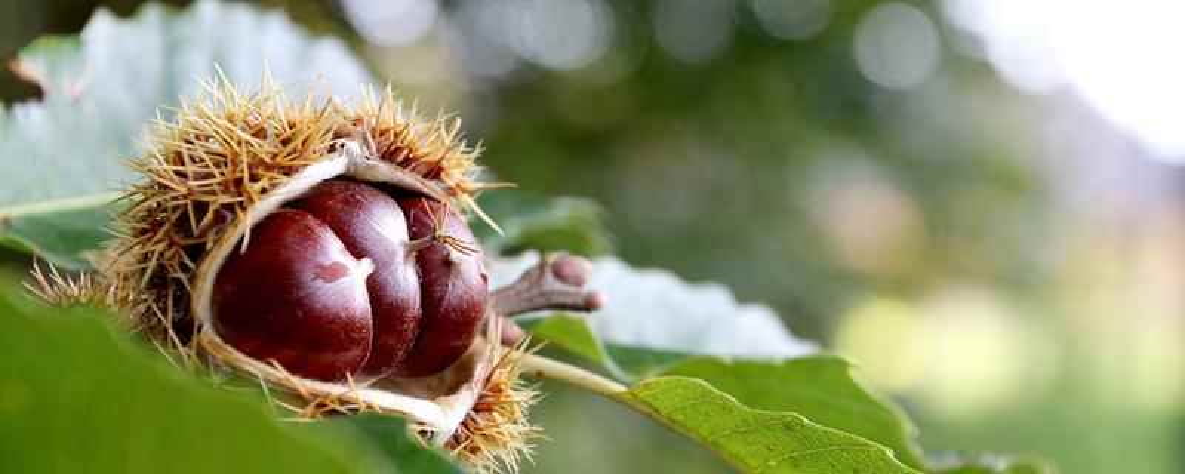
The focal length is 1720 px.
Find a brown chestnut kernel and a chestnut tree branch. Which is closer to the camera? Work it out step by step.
Brown chestnut kernel: pixel (388, 255), depth ≈ 26.3 cm
Chestnut tree branch: pixel (550, 288), depth ≈ 29.9 cm
Depths: 26.3 < 29.9
Closer to the camera: brown chestnut kernel
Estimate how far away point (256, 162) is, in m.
0.265
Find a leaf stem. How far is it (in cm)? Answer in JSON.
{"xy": [573, 376], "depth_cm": 30.1}
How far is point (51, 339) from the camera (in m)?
0.195
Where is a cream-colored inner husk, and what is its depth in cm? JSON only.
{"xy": [381, 396], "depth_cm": 26.4}
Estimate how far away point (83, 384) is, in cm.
19.4
